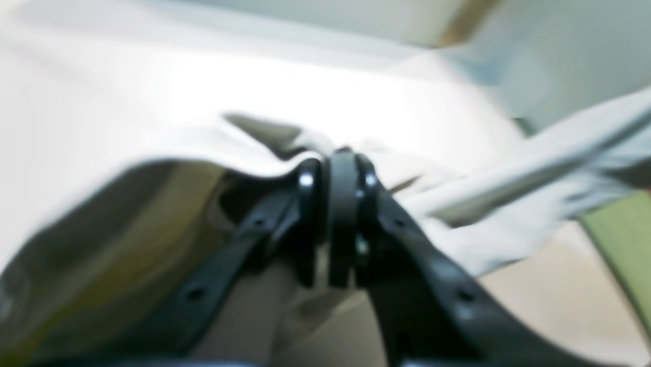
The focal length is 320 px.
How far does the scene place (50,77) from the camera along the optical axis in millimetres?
448

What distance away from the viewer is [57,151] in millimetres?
393

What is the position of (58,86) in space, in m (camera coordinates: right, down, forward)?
(-0.363, -0.132, 0.443)

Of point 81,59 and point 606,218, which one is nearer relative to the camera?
point 81,59

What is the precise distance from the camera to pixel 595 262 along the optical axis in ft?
1.983

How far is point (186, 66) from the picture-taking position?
1.753ft

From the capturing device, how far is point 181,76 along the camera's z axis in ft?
1.706

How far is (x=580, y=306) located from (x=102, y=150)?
2.510ft

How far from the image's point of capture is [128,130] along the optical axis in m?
0.436

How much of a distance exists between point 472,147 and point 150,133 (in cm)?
59.7

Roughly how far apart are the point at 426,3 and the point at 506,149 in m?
0.370

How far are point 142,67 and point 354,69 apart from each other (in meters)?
0.396

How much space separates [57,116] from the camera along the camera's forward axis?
41.8 cm

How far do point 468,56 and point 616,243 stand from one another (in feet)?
1.870

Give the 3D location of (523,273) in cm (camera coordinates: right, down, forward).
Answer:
(33.1, 15.0, 52.5)

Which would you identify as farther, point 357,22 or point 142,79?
point 357,22

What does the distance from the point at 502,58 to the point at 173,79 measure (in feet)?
2.458

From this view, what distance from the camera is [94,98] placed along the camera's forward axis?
1.474 ft

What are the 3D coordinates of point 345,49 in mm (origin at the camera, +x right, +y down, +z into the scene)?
(44, -295, 718)

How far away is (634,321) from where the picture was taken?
549 millimetres
